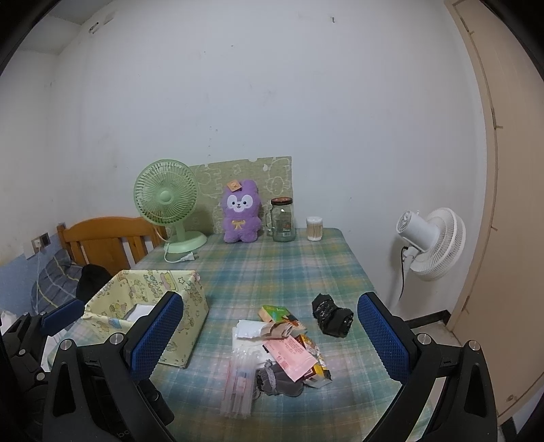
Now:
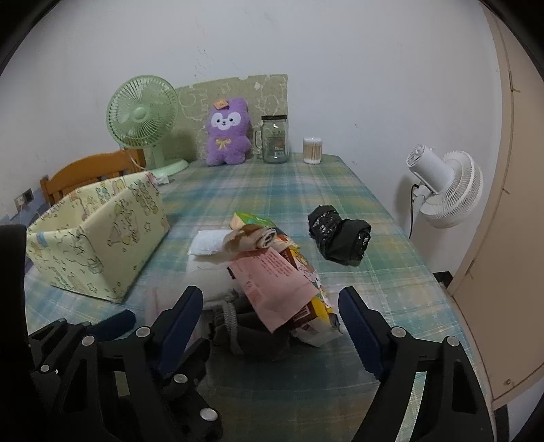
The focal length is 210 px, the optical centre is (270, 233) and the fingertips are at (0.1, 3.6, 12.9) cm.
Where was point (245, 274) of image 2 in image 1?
[276, 352]
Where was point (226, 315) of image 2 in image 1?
[269, 374]
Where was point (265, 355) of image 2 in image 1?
[290, 393]
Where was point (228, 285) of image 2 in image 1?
[265, 357]
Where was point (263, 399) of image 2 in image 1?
[288, 417]
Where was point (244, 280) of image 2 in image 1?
[276, 355]
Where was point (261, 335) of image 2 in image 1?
[288, 383]
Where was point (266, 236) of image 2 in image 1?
[287, 329]
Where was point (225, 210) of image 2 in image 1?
[249, 295]
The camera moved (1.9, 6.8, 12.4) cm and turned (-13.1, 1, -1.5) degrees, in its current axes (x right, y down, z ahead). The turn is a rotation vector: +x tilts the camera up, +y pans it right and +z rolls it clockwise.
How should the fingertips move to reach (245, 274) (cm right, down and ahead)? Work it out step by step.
In image 1: (276, 352)
Lens distortion: large, but it has little effect on this depth
Without the rotation = (276, 352) rotated by (13.1, -1, 1.5) degrees = (270, 295)
Parallax in x = 270 − 245 = 25 px
Pixels from centre = 270 − 270 = 0 px
Depth = (focal length × move right − pixels from centre × move ahead) ÷ parallax = (210 × 1.9 − 0 × 12.4) ÷ 25 = (399 − 0) ÷ 25 = 399 ÷ 25 = 16.0 cm
Right of the camera = (x − centre x) × depth ÷ focal length = (245 − 270) × 16.0 ÷ 210 = -1.9 cm
Down from the camera = (y − centre y) × depth ÷ focal length = (274 − 233) × 16.0 ÷ 210 = 3.1 cm
Offset = (right, down, depth) − fingertips = (-1.9, 3.1, 16.0) − (0.1, 3.6, 12.9) = (-2.0, -0.5, 3.1) cm
Between the fingers? no
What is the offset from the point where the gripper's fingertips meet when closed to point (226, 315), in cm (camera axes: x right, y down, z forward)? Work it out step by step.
In image 1: (269, 374)
Lens distortion: large, but it has little effect on this depth
Without the rotation = (269, 374) rotated by (13.1, -1, 1.5) degrees = (263, 313)
Parallax in x = 263 − 226 = 37 px
Pixels from centre = 263 − 270 = -7 px
Depth = (focal length × move right − pixels from centre × move ahead) ÷ parallax = (210 × 1.9 − (-7) × 12.4) ÷ 37 = (399 − (-86.8)) ÷ 37 = 485.8 ÷ 37 = 13.1 cm
Right of the camera ≈ -2.9 cm
Down from the camera ≈ 5.5 cm
Offset = (right, down, depth) − fingertips = (-2.9, 5.5, 13.1) − (0.1, 3.6, 12.9) = (-3.0, 1.9, 0.2) cm
Between the fingers? maybe
